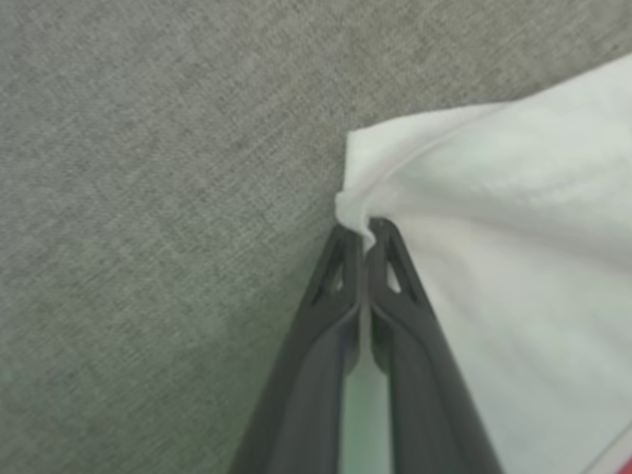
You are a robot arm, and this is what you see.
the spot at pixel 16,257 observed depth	4 in.
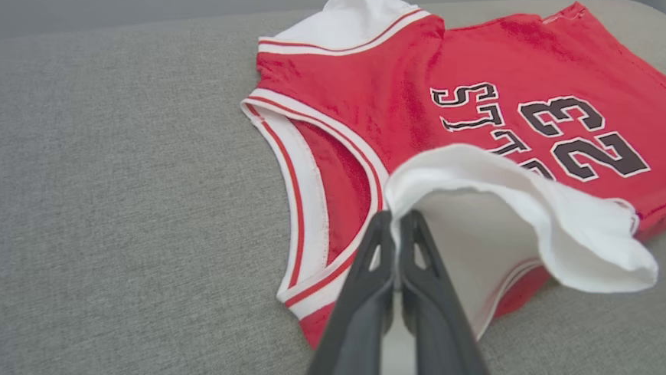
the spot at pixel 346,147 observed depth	10 in.
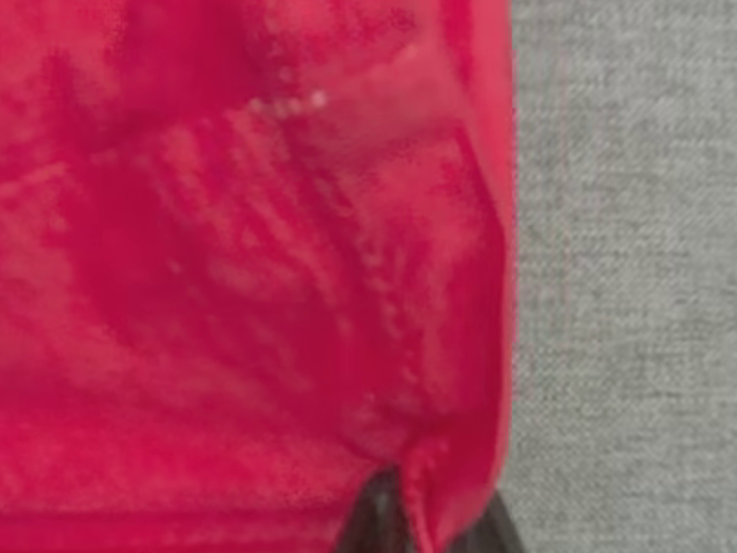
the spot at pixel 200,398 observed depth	4 in.
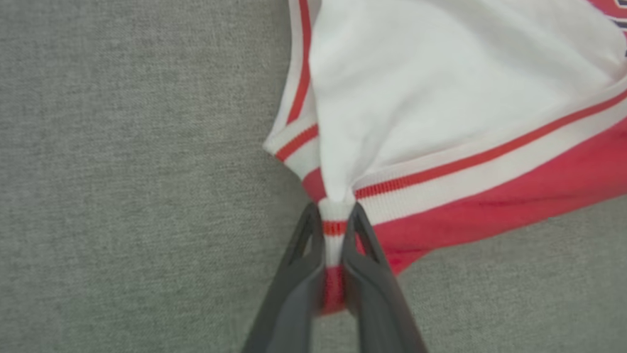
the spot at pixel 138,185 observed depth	5 in.
